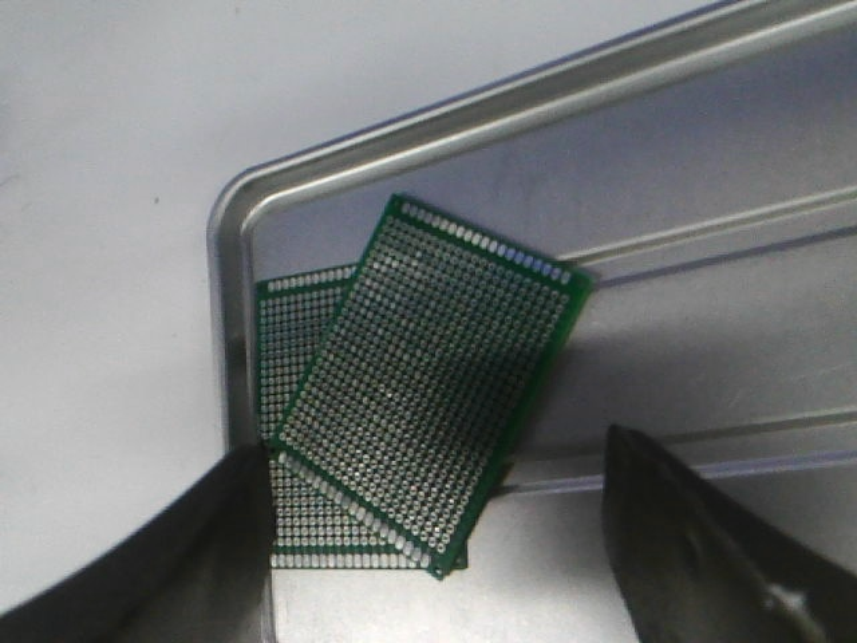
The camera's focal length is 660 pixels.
### How far in the gripper's pointing direction does the silver-grey metal tray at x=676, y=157 lie beyond the fingertips?
A. 2.5 inches B. 1.3 inches
A

### How much do the fingers need to go left or right to get in line with the silver-grey metal tray?
A. 2.2 inches to the left B. 2.2 inches to the right
B

### wrist camera vertical offset from the gripper's centerline to the silver-grey metal tray
A. 1.9 inches up B. 1.9 inches down
A

